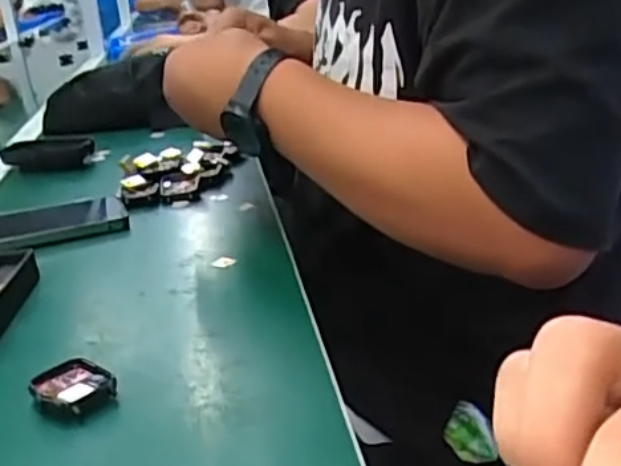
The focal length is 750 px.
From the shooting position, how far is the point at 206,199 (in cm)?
70.3

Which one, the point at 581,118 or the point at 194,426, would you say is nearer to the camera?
the point at 194,426

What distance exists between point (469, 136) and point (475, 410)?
0.901 ft

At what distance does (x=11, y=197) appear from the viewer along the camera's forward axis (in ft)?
2.762

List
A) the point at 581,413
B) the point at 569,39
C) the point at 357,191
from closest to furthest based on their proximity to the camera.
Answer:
the point at 581,413
the point at 569,39
the point at 357,191

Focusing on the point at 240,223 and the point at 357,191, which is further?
the point at 240,223

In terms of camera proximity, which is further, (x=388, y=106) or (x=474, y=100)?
(x=388, y=106)

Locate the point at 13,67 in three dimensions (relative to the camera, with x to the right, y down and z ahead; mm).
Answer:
(-1050, -589, 2621)

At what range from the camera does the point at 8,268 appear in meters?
0.536

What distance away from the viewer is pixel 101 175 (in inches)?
33.65

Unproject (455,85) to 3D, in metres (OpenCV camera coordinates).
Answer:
(0.087, -0.089, 0.473)

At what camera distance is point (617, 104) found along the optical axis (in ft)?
1.511

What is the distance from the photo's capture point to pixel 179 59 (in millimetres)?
562

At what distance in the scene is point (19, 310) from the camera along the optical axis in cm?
51.0

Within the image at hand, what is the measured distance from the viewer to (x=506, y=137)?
44.5cm

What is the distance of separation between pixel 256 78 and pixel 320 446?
29.5 centimetres

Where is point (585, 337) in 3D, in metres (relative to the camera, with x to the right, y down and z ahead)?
(0.063, 0.024, 0.178)

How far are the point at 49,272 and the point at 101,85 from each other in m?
0.506

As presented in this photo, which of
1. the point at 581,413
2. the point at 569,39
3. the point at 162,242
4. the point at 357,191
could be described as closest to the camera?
the point at 581,413

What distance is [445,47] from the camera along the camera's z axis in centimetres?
46.8

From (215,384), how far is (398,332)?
0.289 meters

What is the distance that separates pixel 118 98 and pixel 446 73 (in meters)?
0.649

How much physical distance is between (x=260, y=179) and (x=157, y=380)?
1.169 ft
